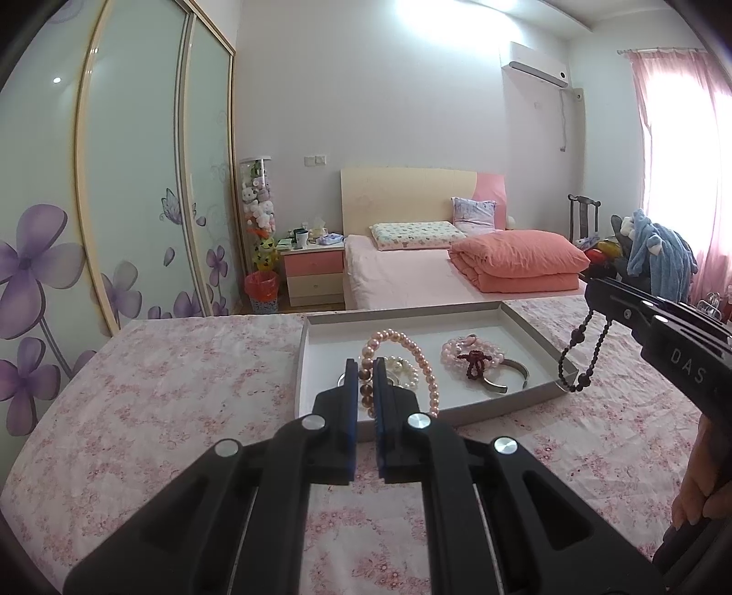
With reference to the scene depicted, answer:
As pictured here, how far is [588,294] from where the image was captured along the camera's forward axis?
0.132 metres

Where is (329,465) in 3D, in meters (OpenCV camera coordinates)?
(-0.010, 0.044, 0.065)

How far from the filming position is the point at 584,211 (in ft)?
6.504

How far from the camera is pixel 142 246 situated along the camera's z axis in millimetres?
924

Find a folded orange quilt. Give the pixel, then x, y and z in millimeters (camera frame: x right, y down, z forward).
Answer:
(522, 261), at (752, -178, 1190)

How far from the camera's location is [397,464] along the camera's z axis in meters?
0.066

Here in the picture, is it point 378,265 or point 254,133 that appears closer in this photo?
point 378,265

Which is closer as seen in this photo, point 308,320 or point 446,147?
point 308,320

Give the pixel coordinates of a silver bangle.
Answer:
(510,378)

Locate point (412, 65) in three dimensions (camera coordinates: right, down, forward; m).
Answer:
(0.407, -2.004, 1.778)

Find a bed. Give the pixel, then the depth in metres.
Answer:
(412, 275), 1.492 metres

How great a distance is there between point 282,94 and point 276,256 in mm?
1376

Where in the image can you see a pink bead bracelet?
(471, 350)

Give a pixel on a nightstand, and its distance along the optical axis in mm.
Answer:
(314, 270), 2058 mm

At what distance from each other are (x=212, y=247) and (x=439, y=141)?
199.4 cm

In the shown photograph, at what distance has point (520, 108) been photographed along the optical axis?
198.0 centimetres

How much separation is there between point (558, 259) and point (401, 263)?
910 mm

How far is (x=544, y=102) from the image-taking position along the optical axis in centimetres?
194.8

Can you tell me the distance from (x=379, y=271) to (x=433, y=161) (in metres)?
1.287

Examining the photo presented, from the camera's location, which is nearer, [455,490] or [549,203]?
[455,490]

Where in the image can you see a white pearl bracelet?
[405,369]

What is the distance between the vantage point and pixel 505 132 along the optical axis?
6.843 feet

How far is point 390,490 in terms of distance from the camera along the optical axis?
0.644 feet
